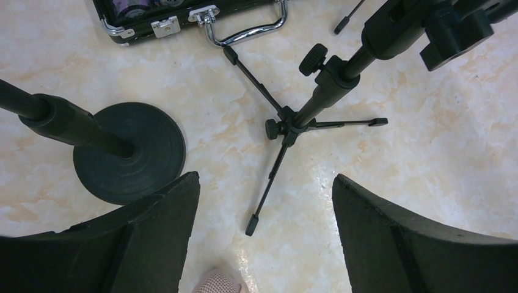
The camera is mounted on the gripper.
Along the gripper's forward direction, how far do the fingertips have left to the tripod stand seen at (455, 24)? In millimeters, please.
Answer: Still 10mm.
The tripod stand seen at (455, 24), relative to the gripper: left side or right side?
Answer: I'd say right.
